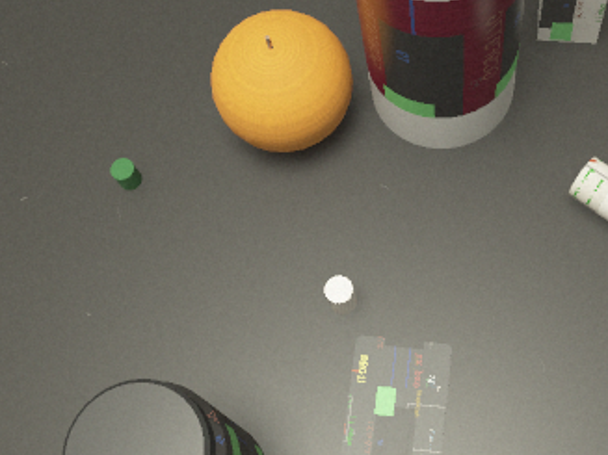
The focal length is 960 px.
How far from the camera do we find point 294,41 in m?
0.526

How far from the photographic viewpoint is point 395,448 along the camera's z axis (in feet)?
1.680

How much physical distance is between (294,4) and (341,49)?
0.309 feet

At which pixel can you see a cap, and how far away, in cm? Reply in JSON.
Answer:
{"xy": [341, 296], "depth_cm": 52.3}

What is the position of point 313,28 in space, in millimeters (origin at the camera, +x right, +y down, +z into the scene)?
(5, -111, 535)

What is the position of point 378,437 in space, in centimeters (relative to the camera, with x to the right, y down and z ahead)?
(4.0, 11.4, 51.6)

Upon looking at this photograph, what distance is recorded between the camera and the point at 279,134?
1.758ft

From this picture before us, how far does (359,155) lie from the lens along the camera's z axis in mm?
578

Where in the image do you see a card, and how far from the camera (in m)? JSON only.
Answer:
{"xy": [395, 418], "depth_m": 0.518}

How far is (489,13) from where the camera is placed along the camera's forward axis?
447 millimetres

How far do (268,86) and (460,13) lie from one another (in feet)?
0.412

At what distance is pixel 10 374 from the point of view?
56.1cm

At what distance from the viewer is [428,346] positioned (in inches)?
20.83

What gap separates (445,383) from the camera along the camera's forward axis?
0.520 metres
